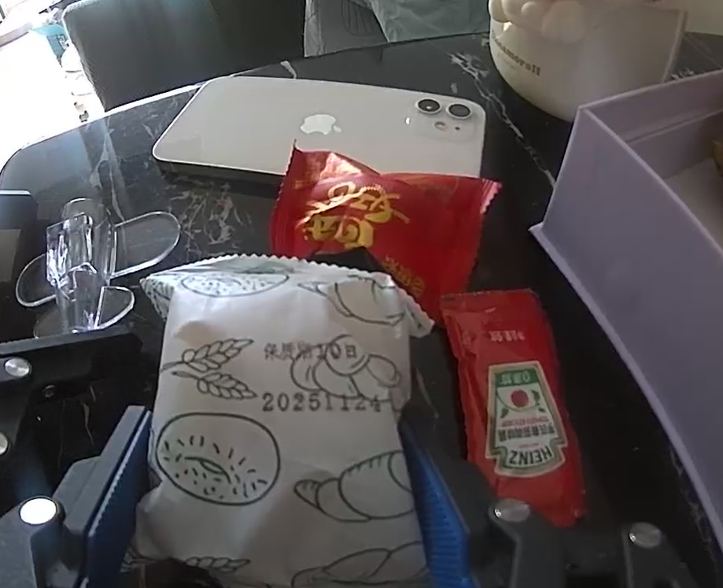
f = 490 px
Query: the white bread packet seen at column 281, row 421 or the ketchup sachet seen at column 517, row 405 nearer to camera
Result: the white bread packet
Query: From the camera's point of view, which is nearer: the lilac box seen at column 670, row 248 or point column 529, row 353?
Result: the lilac box seen at column 670, row 248
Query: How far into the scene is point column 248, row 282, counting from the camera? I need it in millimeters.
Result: 119 mm
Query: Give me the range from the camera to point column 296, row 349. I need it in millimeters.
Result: 105 mm
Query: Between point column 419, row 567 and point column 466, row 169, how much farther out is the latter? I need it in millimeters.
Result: 98 mm
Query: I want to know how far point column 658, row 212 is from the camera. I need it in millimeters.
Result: 114 mm
